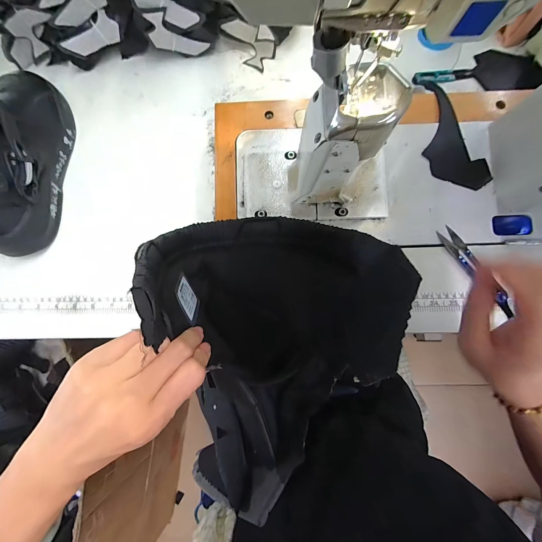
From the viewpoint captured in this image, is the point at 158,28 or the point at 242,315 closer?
the point at 242,315

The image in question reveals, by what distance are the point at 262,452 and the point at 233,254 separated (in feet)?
0.62

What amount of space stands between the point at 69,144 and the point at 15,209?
0.15 meters

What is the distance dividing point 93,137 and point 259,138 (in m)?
0.28

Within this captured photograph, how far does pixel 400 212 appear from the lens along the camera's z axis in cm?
37.7

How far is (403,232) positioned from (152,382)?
360mm

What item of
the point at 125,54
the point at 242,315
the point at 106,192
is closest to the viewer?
the point at 242,315

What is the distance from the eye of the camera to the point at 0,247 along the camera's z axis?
0.35 m

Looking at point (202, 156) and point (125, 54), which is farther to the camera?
point (125, 54)

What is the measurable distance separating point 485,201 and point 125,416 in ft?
1.62

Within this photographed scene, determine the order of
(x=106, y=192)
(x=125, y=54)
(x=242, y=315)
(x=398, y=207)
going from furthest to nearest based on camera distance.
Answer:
(x=125, y=54)
(x=106, y=192)
(x=398, y=207)
(x=242, y=315)

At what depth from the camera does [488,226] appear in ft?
1.27

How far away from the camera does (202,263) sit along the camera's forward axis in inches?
11.00

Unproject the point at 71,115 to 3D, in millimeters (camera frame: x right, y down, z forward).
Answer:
(-333, -259, 440)

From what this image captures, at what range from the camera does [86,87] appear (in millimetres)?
461

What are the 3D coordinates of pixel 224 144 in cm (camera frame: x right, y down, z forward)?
(-7.0, -19.0, 39.6)

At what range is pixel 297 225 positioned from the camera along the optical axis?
257mm

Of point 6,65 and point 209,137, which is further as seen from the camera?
point 6,65

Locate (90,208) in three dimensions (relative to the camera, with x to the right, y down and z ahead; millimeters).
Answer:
(-283, -99, 415)

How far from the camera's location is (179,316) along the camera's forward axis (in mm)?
205

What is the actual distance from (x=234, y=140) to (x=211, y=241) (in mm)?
201

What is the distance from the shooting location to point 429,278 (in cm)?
37.1

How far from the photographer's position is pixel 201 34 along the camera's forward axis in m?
0.42
